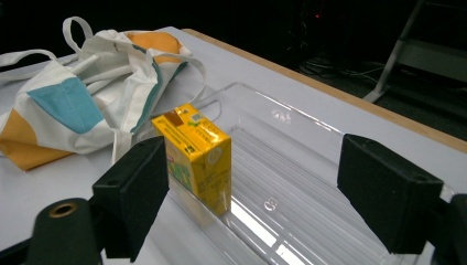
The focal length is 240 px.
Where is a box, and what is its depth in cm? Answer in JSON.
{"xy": [196, 154], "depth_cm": 18.3}
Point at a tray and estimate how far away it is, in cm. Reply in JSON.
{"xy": [286, 166], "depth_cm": 32.3}
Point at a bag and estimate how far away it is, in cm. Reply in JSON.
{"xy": [83, 99], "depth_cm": 29.4}
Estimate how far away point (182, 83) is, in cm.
47.7
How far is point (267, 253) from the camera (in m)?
0.239
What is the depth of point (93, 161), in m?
0.326
